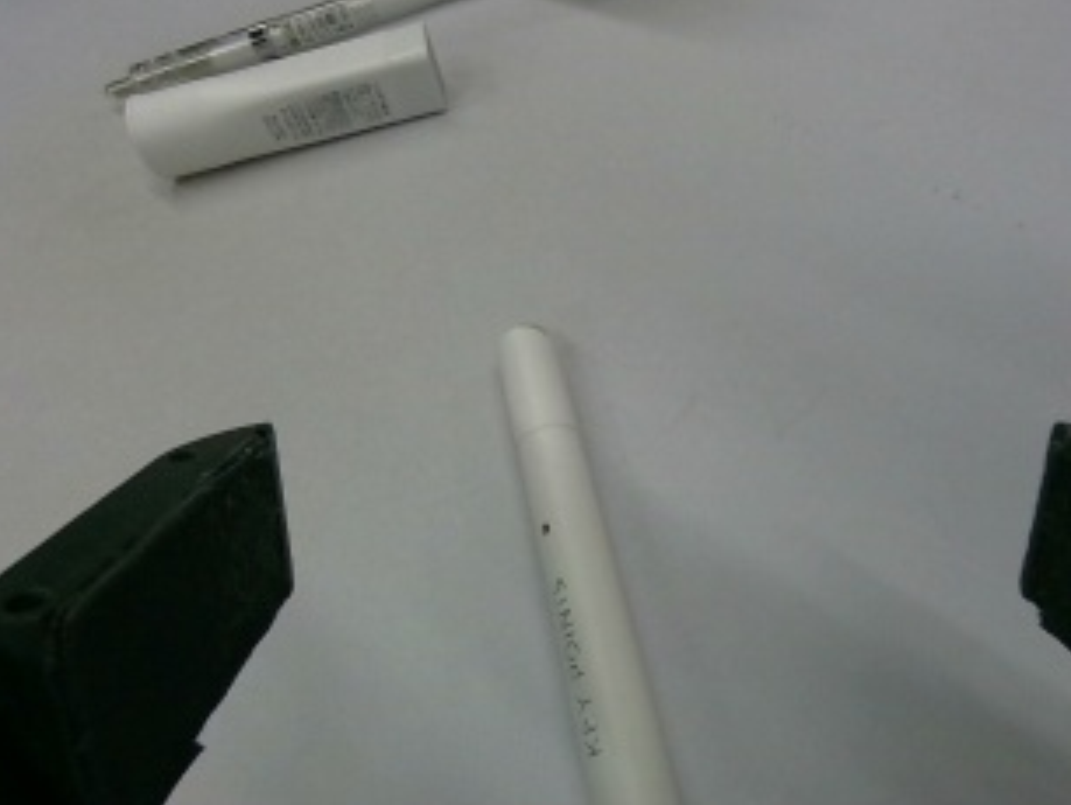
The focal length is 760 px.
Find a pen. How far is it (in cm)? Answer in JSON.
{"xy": [617, 729], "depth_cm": 11.3}
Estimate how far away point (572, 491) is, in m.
0.136
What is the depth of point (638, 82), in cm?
21.8
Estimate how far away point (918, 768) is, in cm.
11.3
